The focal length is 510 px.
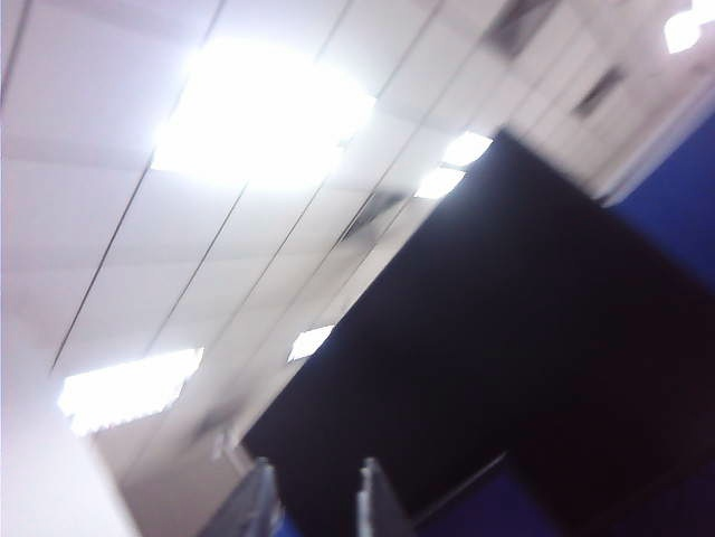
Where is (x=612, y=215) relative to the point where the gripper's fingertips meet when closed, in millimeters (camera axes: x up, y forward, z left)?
(86, 387, -244)

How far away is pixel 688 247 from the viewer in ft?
1.910

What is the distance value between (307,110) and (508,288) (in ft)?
2.388

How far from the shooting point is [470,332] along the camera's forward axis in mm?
562

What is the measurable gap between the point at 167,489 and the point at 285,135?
2.004 meters

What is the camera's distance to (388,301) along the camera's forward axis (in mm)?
612

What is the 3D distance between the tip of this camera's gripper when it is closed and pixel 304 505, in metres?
0.690

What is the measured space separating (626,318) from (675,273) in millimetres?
58

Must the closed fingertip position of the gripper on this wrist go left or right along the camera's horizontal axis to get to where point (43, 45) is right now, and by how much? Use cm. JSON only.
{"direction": "left", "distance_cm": 42.7}

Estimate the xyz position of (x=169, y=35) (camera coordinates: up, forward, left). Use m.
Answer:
(0.359, 0.792, 0.302)

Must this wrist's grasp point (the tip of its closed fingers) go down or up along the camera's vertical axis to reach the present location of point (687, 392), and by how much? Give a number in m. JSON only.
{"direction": "down", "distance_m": 0.076}

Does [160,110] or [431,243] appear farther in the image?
[160,110]

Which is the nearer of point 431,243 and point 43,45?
point 431,243

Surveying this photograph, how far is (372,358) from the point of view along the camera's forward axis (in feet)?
2.072

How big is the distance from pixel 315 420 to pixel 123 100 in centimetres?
58.9

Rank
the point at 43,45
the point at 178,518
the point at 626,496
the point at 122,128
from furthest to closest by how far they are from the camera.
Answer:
the point at 178,518
the point at 122,128
the point at 43,45
the point at 626,496

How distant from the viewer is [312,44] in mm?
980

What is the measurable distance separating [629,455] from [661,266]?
0.185 meters

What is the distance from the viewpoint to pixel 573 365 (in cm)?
51.0

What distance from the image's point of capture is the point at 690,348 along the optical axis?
0.458 m

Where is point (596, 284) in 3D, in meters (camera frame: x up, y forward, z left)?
(-0.017, 0.493, -0.224)

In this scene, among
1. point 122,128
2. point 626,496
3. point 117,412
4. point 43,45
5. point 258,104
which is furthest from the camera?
point 117,412

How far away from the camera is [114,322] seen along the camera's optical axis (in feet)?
3.981

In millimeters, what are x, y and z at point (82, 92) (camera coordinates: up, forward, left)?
(263, 771, 425)

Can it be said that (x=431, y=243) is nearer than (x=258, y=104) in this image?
Yes

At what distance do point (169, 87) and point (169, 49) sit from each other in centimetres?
6.7

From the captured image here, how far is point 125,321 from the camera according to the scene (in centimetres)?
123.8
